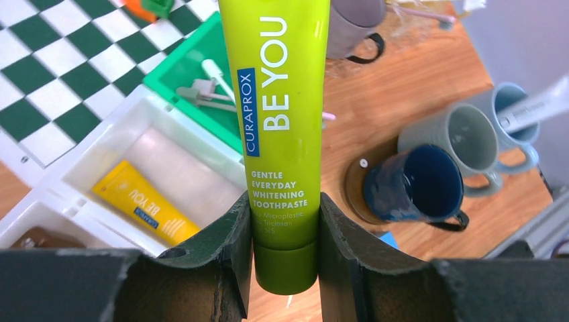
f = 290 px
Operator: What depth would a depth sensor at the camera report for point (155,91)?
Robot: 27.7 centimeters
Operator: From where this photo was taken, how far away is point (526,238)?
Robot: 51.1 centimeters
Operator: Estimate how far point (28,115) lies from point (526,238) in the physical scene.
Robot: 75.3 centimeters
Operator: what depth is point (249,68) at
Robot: 9.9 centimeters
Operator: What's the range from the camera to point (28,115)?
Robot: 30.6 centimeters
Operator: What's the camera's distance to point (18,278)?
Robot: 3.2 centimeters
